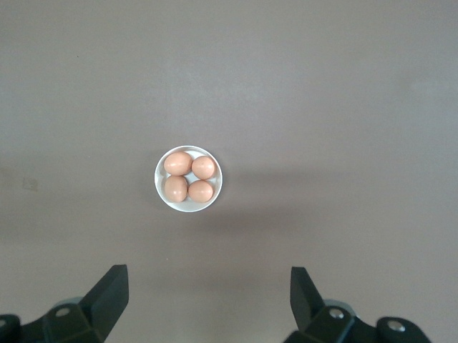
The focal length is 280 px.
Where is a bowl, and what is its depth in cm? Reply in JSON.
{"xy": [187, 205], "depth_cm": 50.2}
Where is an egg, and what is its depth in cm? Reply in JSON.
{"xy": [177, 163], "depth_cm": 47.8}
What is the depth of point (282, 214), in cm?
54.3
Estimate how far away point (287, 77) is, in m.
0.504
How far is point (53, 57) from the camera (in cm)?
49.9
